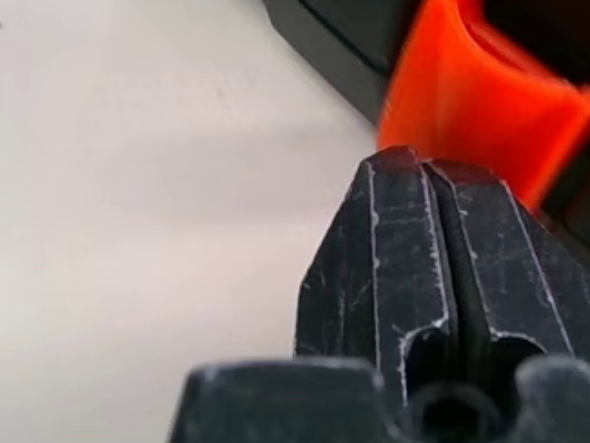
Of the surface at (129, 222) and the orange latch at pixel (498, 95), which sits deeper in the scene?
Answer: surface at (129, 222)
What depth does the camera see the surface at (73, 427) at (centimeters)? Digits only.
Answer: 13.0
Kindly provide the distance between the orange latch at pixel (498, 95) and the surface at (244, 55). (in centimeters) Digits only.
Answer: 8.4
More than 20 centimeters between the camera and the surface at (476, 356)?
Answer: No.
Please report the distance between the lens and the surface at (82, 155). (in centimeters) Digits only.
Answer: 15.5
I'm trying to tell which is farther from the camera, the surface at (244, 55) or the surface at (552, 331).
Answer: surface at (244, 55)
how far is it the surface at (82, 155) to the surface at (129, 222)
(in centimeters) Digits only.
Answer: 2.0
